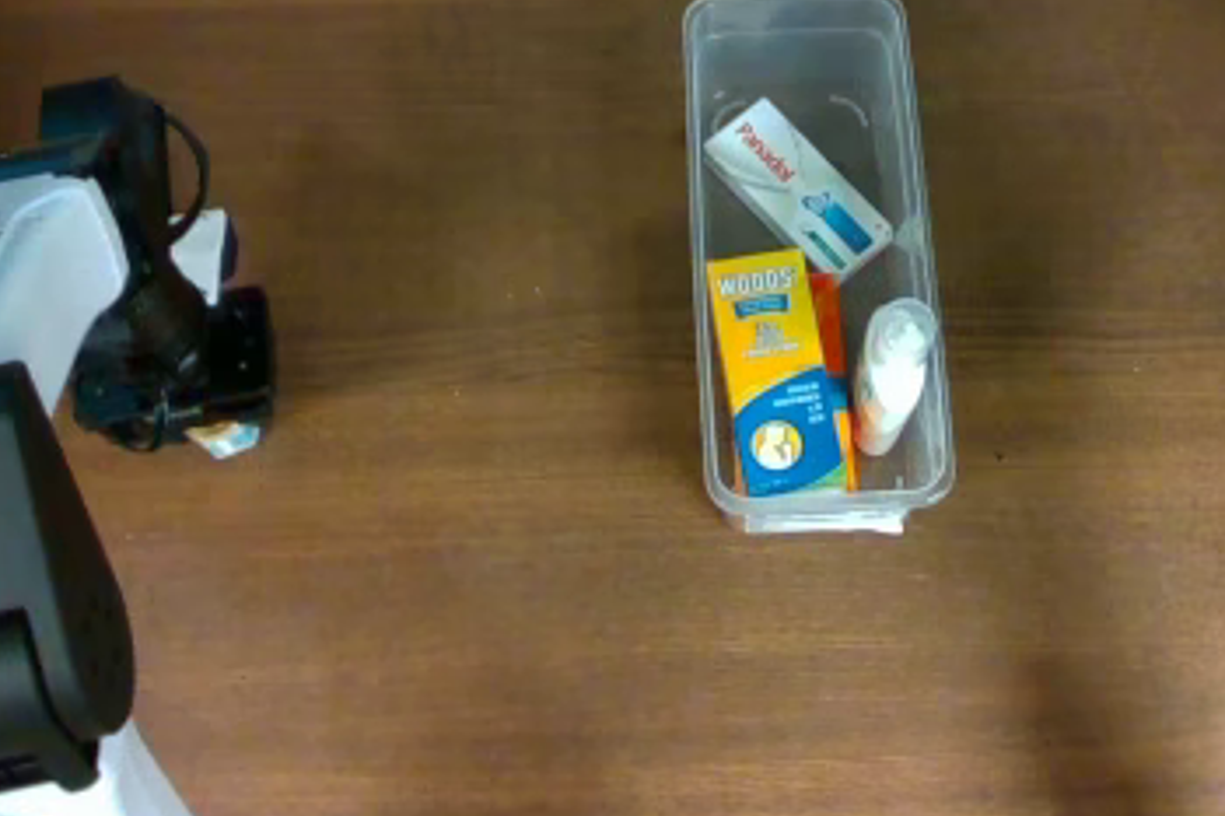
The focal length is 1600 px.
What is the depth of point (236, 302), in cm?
86.3
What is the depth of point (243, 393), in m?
0.838
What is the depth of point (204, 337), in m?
0.818
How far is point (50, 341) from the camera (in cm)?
59.1
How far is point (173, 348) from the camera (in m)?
0.794
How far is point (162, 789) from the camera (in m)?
0.617
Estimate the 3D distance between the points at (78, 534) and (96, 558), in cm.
1.5
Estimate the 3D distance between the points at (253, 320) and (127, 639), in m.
0.333
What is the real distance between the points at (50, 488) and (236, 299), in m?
0.368
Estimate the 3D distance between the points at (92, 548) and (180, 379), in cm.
29.8
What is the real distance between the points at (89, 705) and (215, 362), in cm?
35.7
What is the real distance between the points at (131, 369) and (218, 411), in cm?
5.9
